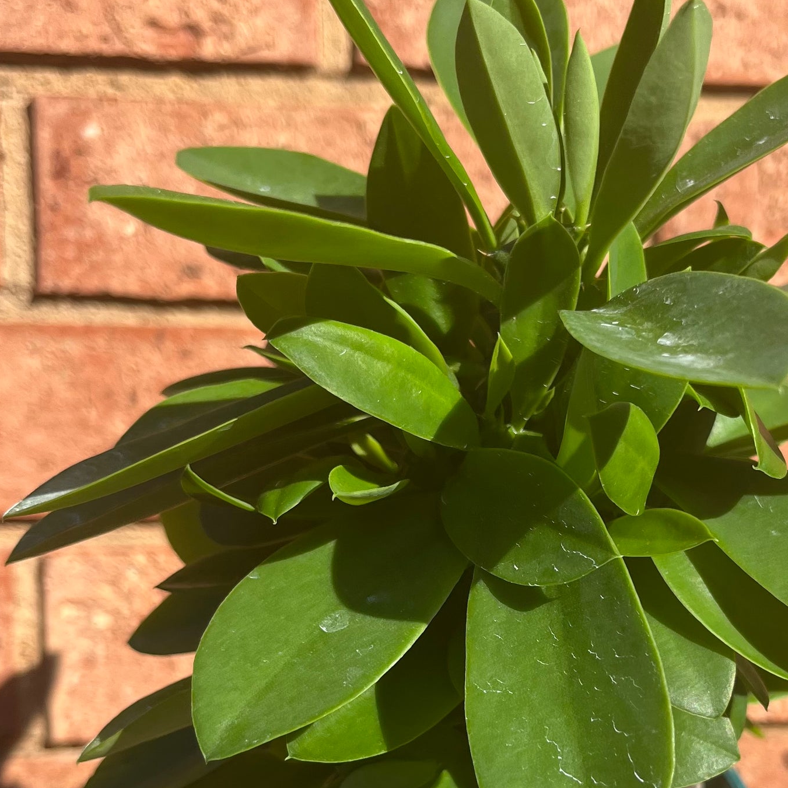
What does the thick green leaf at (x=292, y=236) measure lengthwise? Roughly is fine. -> approx. 8 cm
